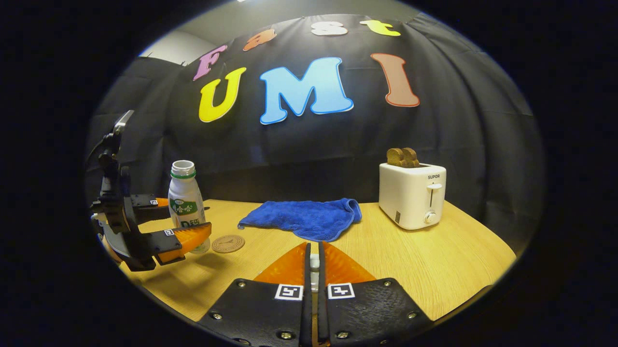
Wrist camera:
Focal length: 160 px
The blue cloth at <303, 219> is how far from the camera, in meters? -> 0.426 meters
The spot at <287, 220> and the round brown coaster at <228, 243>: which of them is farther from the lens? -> The spot at <287, 220>
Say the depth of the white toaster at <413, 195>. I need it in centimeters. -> 28.7 centimeters
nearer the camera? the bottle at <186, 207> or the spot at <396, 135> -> The bottle at <186, 207>
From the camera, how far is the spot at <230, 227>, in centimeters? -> 42.0 centimeters
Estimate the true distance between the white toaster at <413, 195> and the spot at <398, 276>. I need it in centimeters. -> 20.2 centimeters
